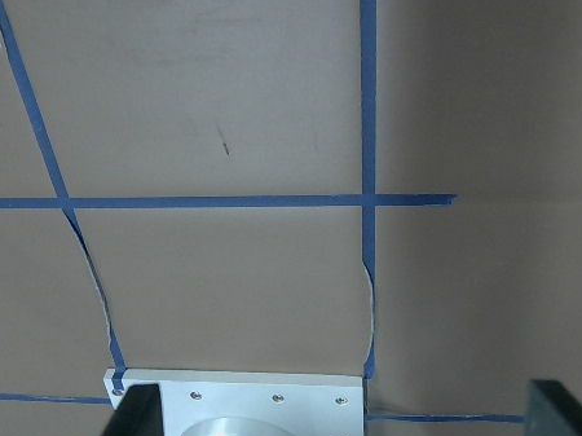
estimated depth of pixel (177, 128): 43.1 centimetres
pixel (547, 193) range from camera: 42.5 centimetres
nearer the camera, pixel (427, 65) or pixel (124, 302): Pixel (427, 65)
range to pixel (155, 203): 47.0 centimetres
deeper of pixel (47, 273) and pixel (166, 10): Pixel (47, 273)
